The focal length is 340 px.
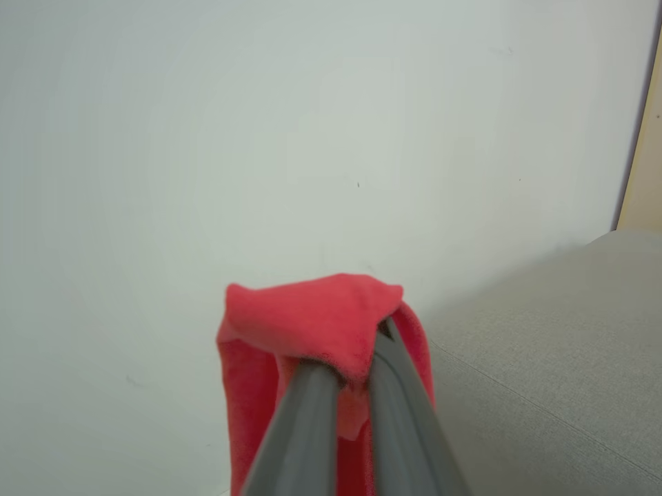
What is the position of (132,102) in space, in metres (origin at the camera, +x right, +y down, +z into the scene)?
(-0.231, -0.169, 0.399)

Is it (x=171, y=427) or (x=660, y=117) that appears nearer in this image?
(x=171, y=427)

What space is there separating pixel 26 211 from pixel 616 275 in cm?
103.6

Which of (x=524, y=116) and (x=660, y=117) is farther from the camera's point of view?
(x=660, y=117)

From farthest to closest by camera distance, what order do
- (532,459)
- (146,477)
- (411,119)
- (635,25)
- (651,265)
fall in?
(635,25) → (651,265) → (411,119) → (146,477) → (532,459)

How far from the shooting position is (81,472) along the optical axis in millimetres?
454

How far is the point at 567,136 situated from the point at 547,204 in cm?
21.2

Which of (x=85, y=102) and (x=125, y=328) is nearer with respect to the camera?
(x=85, y=102)

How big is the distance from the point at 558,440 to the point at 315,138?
0.558 m

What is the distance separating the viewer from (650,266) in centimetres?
73.9

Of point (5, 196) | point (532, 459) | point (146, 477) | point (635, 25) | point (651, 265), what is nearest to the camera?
point (5, 196)

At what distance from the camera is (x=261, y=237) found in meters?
0.530

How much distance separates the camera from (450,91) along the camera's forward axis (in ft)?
2.232

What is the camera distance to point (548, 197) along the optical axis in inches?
40.27

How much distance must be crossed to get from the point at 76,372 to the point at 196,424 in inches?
8.03

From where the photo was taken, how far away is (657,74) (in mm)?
1209

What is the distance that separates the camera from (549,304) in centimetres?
62.7

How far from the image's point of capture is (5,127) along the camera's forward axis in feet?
1.120

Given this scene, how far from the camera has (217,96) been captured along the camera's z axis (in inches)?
17.63

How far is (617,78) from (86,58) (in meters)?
1.512

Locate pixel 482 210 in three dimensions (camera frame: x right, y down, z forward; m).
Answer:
(0.385, -0.096, 0.840)

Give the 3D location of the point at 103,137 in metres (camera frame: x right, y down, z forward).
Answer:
(-0.261, -0.127, 0.390)

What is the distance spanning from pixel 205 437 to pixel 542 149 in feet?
3.541
